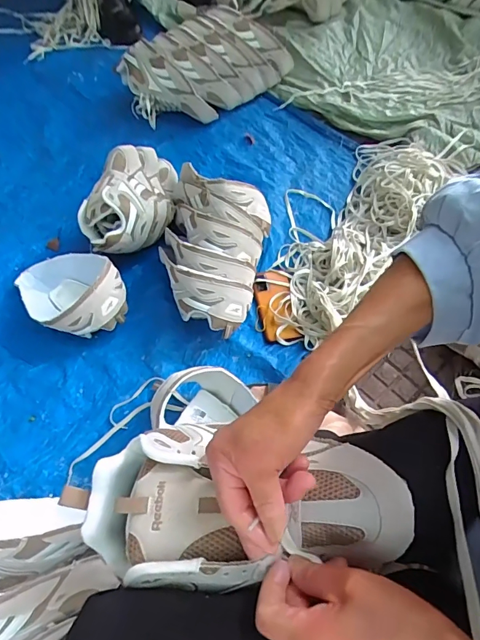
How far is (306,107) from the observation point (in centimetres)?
109.3

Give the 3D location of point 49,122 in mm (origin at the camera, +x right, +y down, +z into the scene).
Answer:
(-512, -531, 1136)

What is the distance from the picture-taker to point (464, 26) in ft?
4.024

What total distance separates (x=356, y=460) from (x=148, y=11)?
1457 mm

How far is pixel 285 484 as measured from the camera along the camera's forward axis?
0.936 feet

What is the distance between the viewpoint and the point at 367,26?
1245 millimetres

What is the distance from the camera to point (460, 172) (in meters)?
0.988

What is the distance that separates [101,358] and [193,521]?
0.539 meters

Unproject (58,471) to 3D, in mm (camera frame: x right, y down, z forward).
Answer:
(-294, 245, 672)

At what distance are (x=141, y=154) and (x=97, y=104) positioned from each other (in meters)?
0.373

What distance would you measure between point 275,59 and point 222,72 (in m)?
0.159

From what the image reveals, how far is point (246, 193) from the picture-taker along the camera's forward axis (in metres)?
0.782

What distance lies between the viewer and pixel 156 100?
1049mm

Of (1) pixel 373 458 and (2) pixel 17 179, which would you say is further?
(2) pixel 17 179

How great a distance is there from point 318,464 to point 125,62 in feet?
3.572

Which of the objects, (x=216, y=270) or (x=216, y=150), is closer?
(x=216, y=270)

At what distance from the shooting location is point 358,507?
0.288m

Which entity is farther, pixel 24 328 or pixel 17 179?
pixel 17 179

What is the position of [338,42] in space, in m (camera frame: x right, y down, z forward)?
(0.290, -0.817, 1.235)

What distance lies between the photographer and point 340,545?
0.298 meters

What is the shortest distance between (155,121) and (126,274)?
46.7 cm

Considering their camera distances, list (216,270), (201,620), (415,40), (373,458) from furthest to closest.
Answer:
1. (415,40)
2. (216,270)
3. (373,458)
4. (201,620)

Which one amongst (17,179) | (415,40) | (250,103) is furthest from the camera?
(415,40)
